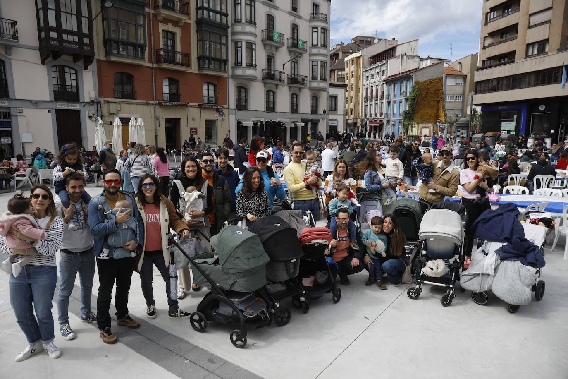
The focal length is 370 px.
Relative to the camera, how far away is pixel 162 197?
4.11m

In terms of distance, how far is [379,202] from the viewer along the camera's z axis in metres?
6.47

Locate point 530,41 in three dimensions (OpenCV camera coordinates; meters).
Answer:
(21.91, -13.11, 33.06)

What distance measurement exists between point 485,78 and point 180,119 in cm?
3106

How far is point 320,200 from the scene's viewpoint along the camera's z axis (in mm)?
9797

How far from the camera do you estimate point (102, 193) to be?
3799mm

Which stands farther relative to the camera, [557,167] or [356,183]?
[557,167]

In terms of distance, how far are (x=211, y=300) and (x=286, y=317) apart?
0.89 m

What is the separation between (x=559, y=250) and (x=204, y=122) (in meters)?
25.7

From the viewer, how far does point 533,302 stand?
15.6 feet

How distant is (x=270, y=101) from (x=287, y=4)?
358 inches

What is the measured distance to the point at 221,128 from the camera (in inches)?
1180

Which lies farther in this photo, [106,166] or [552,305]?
[106,166]

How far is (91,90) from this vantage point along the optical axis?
72.1 ft

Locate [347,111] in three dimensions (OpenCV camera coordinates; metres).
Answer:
(12.25, -14.86, 71.25)

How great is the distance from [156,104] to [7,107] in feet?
28.1

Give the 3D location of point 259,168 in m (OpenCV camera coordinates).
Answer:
(-0.36, -0.32, 5.60)

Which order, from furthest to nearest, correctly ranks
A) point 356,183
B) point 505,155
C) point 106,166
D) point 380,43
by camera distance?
point 380,43
point 505,155
point 106,166
point 356,183

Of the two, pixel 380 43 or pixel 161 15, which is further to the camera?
pixel 380 43

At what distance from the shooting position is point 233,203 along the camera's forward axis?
18.7ft

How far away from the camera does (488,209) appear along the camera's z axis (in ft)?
17.5

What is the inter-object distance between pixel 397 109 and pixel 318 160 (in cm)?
4278

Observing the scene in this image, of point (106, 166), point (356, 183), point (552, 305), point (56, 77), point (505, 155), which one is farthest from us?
point (56, 77)
